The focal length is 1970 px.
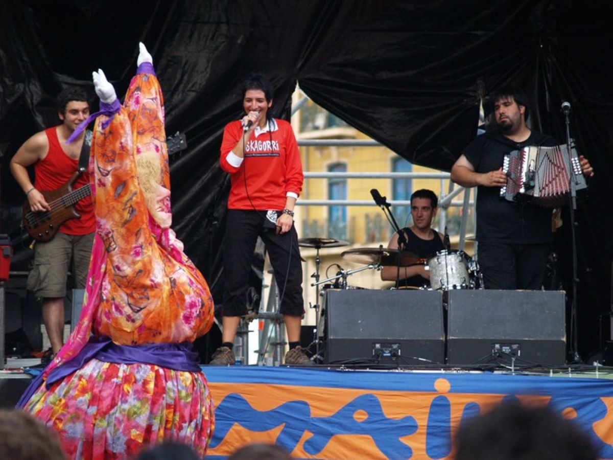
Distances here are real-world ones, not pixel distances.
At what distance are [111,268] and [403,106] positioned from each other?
30.7 ft

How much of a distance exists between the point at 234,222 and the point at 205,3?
2951 mm

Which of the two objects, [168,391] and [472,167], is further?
[472,167]

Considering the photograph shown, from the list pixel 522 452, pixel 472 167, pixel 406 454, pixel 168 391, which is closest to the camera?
pixel 522 452

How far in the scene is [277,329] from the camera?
18125 mm

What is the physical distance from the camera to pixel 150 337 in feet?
23.5

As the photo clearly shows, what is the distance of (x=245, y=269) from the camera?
13.4 m

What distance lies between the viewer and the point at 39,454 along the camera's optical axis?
3631 mm

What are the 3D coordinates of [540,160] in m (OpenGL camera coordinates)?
(1.62, 0.48, -13.66)

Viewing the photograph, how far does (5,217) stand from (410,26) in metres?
3.66

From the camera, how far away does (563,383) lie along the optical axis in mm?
11414

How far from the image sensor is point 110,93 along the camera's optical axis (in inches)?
274

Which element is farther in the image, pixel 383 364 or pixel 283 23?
pixel 283 23

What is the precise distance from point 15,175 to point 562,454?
10600 millimetres

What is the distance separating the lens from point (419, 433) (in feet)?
37.6

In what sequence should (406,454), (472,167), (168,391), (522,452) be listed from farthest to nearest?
(472,167)
(406,454)
(168,391)
(522,452)

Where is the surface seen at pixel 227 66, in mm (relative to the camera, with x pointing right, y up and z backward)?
(-637, 1321, -15867)

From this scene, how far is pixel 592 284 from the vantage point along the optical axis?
16.0m

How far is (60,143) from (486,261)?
10.2ft

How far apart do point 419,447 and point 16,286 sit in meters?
5.04

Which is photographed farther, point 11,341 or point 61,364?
point 11,341

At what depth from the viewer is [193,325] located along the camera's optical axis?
724 centimetres

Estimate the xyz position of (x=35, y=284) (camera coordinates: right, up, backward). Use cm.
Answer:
(-183, -37, -1327)
